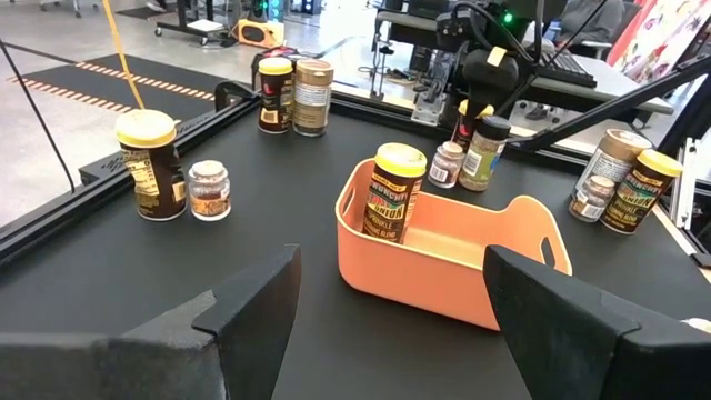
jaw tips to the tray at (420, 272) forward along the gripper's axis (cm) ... 16.2
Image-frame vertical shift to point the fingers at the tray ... down
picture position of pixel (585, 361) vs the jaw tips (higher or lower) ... lower
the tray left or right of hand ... right
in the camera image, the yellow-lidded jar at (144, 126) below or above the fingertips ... above
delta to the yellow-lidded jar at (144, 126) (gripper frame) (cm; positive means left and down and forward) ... [21.2, -0.9, 24.4]
